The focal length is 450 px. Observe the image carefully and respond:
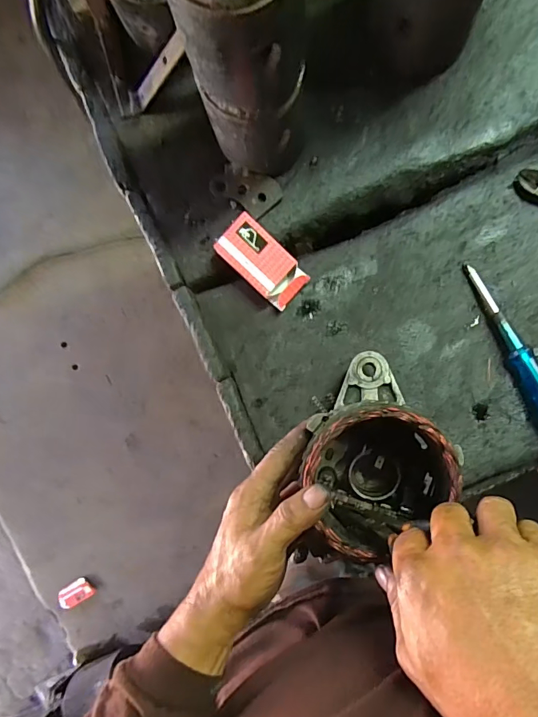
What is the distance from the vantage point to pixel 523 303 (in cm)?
41.1

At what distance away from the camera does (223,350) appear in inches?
17.07

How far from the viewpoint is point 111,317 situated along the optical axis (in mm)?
1336

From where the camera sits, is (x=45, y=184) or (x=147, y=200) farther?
(x=45, y=184)

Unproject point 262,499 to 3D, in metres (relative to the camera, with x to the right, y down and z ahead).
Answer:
(-0.004, 0.110, 0.333)

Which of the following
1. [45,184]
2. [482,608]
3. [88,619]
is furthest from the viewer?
[45,184]

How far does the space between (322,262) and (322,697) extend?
35.1 centimetres

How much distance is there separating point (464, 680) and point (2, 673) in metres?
1.90

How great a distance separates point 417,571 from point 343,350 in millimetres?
249

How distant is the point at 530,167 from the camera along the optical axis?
0.41 m

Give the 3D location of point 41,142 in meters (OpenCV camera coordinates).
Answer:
(-0.606, -0.571, 1.445)

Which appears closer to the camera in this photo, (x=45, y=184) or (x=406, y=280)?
(x=406, y=280)

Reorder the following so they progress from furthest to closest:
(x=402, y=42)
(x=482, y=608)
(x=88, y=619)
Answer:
(x=88, y=619) > (x=402, y=42) > (x=482, y=608)

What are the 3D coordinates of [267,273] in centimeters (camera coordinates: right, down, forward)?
(0.2, -7.0, 41.4)

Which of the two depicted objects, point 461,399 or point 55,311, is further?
point 55,311

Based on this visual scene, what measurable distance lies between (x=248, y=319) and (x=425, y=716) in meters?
0.34

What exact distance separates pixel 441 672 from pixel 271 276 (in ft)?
1.07

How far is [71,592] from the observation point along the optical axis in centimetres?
125.8

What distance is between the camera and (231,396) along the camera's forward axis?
16.64 inches

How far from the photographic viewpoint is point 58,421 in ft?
4.42

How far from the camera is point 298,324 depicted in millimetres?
431

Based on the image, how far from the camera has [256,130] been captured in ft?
1.23

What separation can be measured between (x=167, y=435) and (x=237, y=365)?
0.92m
